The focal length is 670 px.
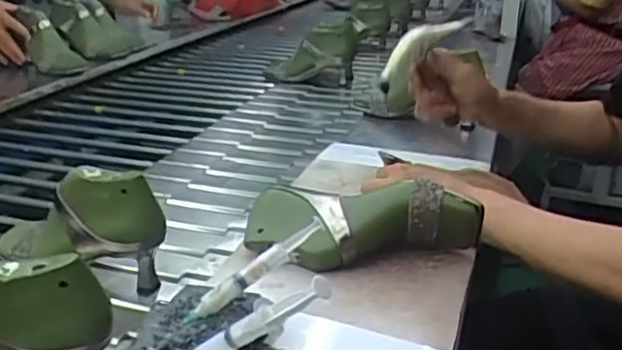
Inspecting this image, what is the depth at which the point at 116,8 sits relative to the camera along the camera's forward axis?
235.5cm

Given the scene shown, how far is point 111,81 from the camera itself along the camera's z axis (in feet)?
5.445

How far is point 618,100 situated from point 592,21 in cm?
141.7

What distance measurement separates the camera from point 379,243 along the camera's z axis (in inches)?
27.51

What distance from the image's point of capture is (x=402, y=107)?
1.187 m

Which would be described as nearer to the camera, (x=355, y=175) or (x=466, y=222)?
(x=466, y=222)

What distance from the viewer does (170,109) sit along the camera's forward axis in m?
1.517

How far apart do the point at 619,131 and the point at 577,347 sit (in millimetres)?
357

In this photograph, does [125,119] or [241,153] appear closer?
[241,153]

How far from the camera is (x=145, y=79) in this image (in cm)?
173.3

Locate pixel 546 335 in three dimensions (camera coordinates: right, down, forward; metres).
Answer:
(0.375, 0.256, 1.062)

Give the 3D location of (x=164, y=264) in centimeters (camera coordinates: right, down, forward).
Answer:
(-17.6, 10.8, 80.2)

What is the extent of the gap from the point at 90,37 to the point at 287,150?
2.701 ft

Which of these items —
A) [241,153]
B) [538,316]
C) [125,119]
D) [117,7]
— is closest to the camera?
[538,316]

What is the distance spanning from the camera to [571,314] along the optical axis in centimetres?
105.4

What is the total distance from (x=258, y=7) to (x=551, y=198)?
1.316 meters

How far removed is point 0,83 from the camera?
5.726 ft

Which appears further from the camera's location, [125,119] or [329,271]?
[125,119]

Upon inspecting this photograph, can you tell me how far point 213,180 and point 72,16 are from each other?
975 millimetres

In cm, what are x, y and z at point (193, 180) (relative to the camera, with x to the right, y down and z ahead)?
(-19.0, 0.9, 107.2)

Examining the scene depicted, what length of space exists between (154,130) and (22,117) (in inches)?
11.07

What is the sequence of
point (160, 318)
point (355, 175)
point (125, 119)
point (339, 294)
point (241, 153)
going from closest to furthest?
point (160, 318), point (339, 294), point (355, 175), point (241, 153), point (125, 119)

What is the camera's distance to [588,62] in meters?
2.272
